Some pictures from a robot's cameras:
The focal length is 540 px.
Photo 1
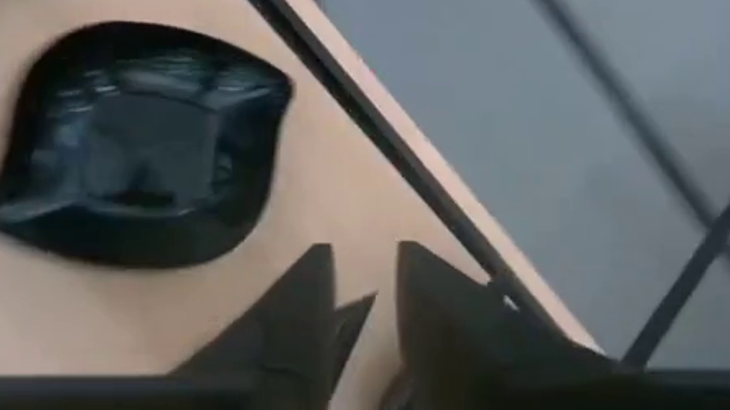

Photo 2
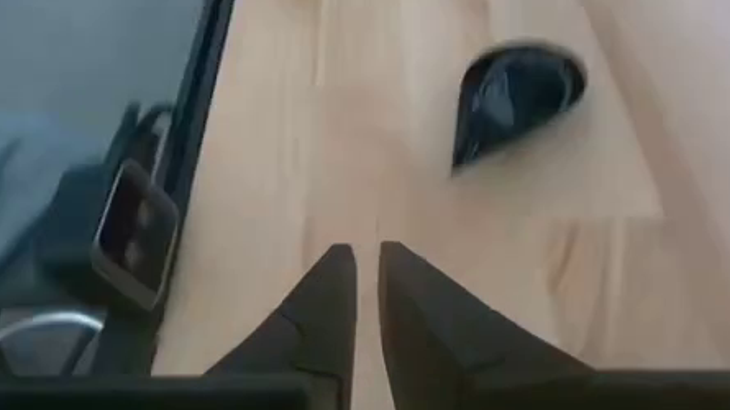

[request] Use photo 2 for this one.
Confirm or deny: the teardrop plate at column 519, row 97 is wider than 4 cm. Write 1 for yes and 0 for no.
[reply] 1
